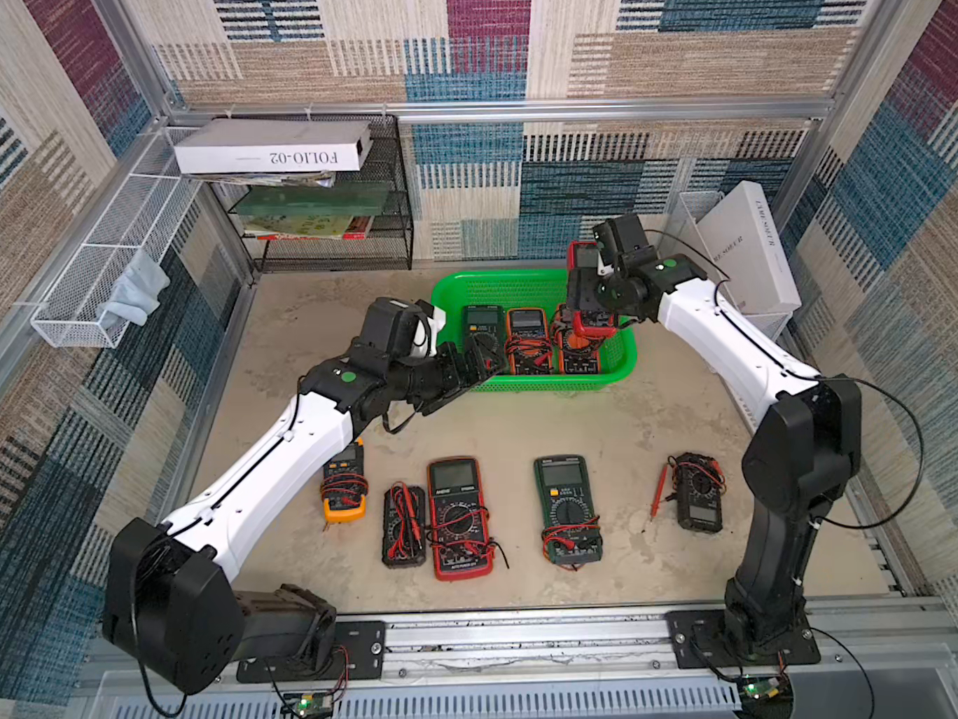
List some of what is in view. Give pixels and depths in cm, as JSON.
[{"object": "black multimeter with leads", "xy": [403, 507], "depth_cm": 83.9}, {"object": "small black multimeter", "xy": [686, 518], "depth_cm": 83.3}, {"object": "large red multimeter", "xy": [460, 531], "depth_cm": 82.1}]
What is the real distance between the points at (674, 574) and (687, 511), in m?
0.10
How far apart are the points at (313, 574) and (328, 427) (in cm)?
43.1
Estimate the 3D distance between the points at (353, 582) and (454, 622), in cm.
16.6
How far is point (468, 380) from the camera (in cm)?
69.3
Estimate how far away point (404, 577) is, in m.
0.81
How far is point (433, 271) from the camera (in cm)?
123.3
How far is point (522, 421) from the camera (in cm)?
98.1
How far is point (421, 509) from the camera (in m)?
0.86
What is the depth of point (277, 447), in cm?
49.5
